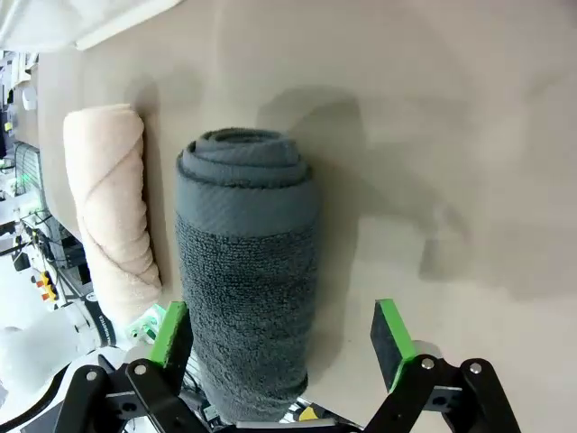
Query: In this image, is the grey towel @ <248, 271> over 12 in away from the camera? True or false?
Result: False
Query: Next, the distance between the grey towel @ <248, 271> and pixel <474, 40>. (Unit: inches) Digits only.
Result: 6.1
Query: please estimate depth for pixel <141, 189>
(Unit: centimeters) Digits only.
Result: 28.8
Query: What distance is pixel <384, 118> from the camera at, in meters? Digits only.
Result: 0.159
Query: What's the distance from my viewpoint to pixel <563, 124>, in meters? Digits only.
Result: 0.106
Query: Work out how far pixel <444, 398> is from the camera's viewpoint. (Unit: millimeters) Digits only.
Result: 86
